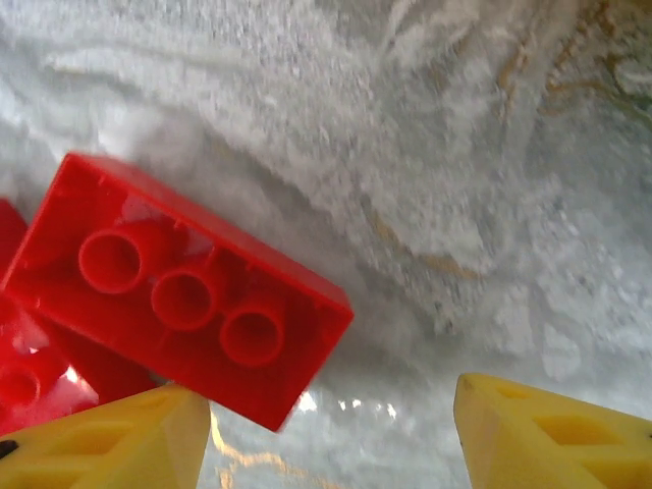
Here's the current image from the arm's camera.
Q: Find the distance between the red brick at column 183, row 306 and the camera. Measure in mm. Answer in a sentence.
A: In this image, the depth of the red brick at column 183, row 306 is roughly 84 mm.
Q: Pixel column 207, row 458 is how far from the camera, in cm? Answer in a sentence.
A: Pixel column 207, row 458 appears at a camera distance of 11.1 cm.
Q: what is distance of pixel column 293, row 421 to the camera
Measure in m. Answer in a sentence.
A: From the lens, pixel column 293, row 421 is about 0.111 m away.
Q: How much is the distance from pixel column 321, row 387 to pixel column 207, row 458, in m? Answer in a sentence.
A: A string stretched from pixel column 321, row 387 to pixel column 207, row 458 would measure 0.038 m.
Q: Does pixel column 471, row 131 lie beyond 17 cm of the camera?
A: No
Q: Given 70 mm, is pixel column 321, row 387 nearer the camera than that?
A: No
